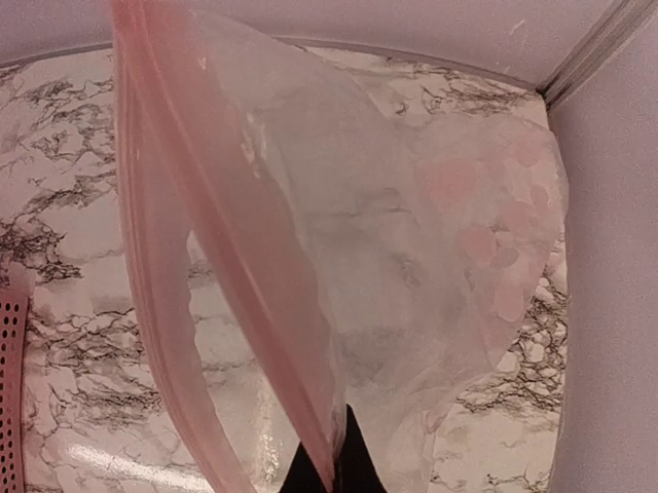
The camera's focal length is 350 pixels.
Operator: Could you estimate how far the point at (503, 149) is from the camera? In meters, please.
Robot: 0.389
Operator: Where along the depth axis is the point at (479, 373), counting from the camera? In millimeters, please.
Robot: 326
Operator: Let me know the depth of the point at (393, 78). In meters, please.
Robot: 0.401
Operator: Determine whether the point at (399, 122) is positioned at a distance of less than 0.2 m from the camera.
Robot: No.
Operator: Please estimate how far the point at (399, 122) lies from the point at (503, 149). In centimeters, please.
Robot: 13.7
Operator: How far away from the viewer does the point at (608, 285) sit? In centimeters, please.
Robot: 31.2
